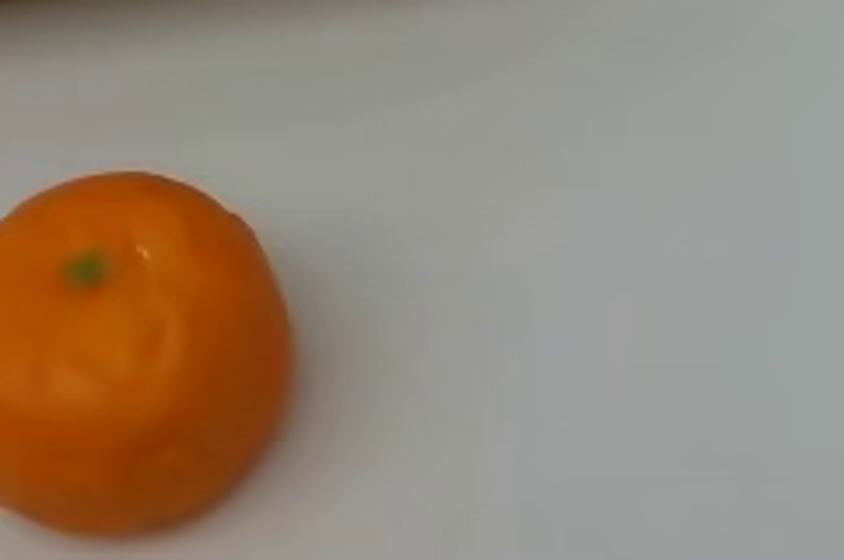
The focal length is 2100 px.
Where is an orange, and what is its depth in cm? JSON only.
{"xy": [113, 344], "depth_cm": 41.0}
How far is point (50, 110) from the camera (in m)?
0.53
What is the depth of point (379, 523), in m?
0.44
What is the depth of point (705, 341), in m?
0.46
